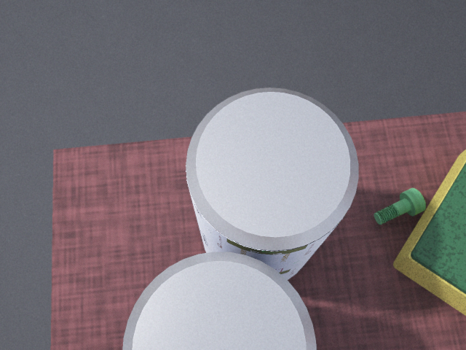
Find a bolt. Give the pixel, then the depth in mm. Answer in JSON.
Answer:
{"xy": [405, 205], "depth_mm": 301}

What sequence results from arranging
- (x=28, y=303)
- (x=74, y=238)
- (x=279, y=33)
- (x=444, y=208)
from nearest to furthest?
(x=444, y=208) < (x=74, y=238) < (x=28, y=303) < (x=279, y=33)

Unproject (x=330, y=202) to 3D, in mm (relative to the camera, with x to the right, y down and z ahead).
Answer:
(35, 10, 187)

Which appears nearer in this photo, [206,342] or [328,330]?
[206,342]

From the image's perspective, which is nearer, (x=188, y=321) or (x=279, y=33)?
(x=188, y=321)

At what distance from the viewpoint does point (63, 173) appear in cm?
31.9

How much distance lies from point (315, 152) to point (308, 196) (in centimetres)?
1.8

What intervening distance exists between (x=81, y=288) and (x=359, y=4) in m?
1.166

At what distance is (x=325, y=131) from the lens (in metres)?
0.196

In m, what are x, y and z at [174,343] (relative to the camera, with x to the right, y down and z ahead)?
(-0.020, 0.056, 0.171)

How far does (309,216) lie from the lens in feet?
0.607

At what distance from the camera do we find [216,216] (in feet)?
0.609

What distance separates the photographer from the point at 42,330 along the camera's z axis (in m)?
1.020

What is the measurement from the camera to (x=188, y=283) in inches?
6.97

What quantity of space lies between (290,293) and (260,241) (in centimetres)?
2.1

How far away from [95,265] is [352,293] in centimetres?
15.0

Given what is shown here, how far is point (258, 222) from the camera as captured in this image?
18.4cm

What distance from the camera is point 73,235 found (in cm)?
30.7
